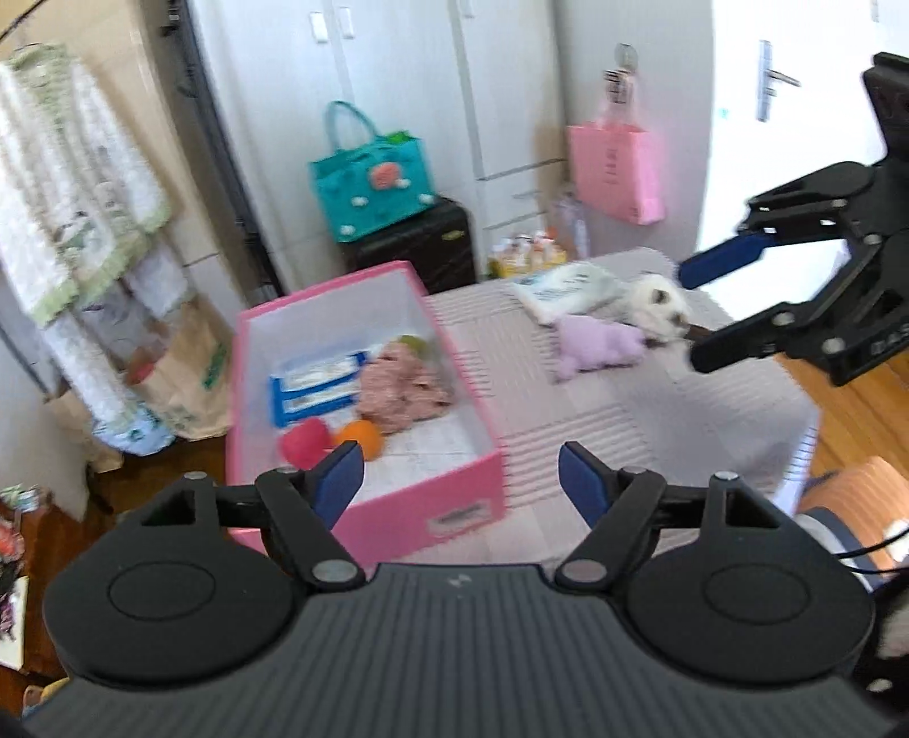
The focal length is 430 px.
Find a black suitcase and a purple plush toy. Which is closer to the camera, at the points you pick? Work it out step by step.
Black suitcase: at (433, 239), depth ≈ 110.0 cm
Purple plush toy: at (588, 342), depth ≈ 45.1 cm
Compare the depths: 45.1 < 110.0
Closer: purple plush toy
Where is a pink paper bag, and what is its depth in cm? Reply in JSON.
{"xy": [613, 157], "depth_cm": 102.8}
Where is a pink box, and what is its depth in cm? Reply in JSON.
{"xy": [342, 316], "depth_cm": 48.7}
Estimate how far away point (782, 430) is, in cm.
35.4
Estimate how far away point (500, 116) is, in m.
1.181
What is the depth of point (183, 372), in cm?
97.9
